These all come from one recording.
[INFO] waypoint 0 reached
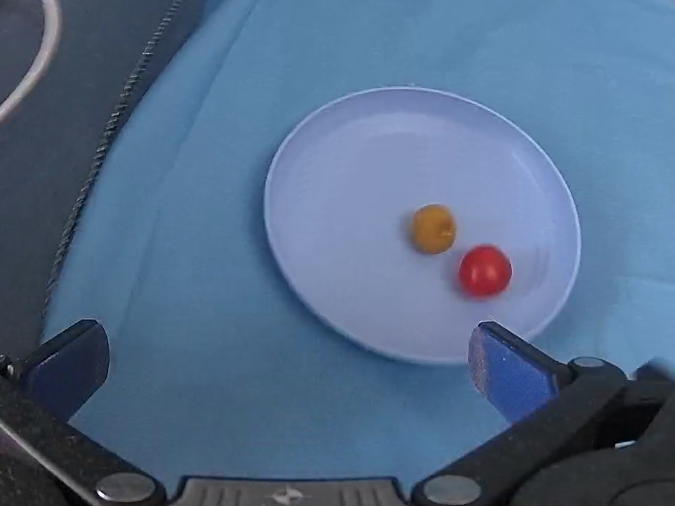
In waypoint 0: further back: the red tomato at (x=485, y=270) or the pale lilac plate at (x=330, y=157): pale lilac plate
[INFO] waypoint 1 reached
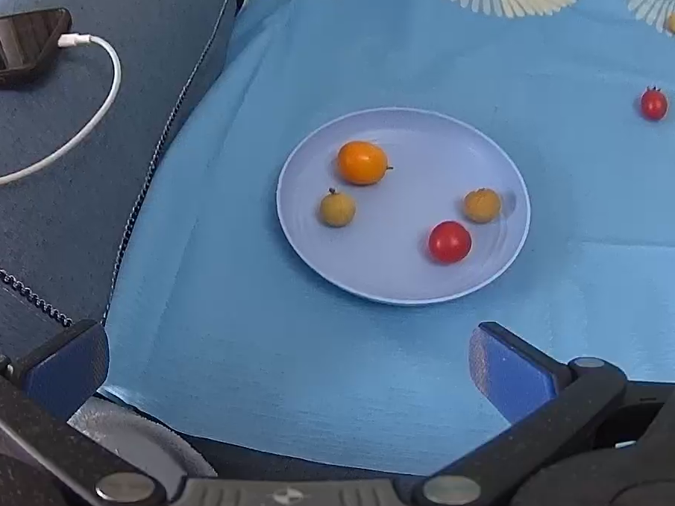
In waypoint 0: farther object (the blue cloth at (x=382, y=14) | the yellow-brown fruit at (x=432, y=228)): blue cloth
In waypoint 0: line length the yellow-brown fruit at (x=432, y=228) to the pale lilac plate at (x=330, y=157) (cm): 7.9
